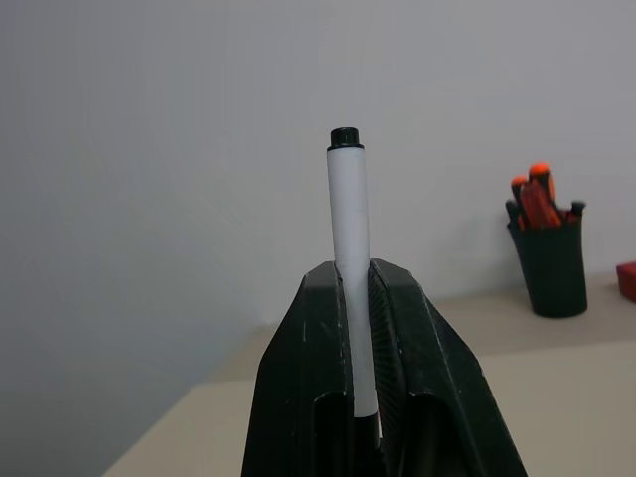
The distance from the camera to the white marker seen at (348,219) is 9.7 centimetres.
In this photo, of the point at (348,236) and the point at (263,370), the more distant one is the point at (348,236).
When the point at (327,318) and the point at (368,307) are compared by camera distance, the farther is the point at (368,307).
